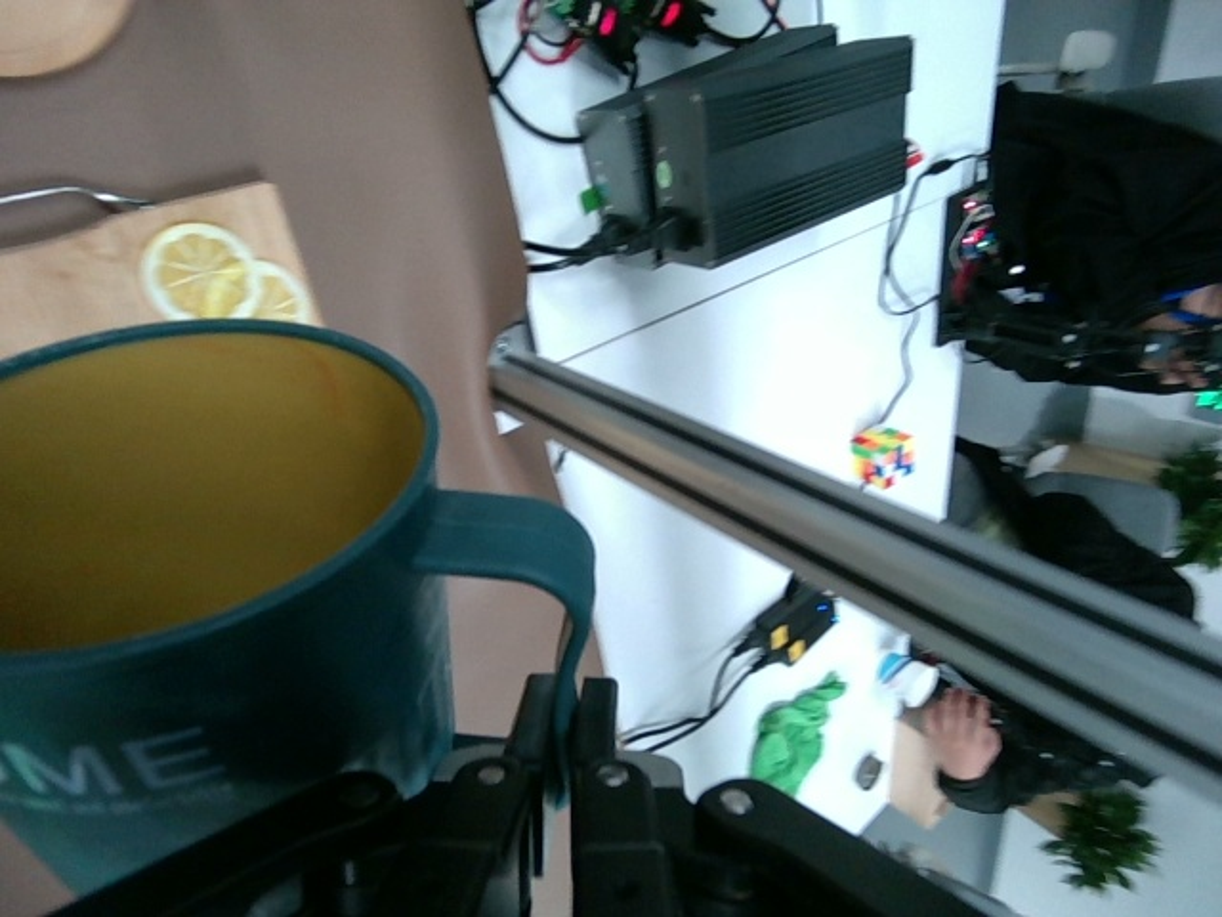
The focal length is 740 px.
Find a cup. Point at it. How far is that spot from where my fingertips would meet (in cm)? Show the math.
Where the fingertips would meet: pixel (570, 746), depth ~ 16.4 cm
Cup: pixel (231, 533), depth ~ 15.8 cm
Ahead = object depth - fingertip depth = 15.8 - 16.4 = -0.6 cm
Right of the fingertips ~ -7.2 cm
Down from the fingertips ~ -4.8 cm
Total distance = sqrt(ahead**2 + right**2 + down**2) = sqrt((-0.6)**2 + (-7.2)**2 + (-4.8)**2) = 8.7 cm
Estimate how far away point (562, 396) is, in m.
0.496
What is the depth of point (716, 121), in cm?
48.6
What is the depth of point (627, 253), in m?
0.524
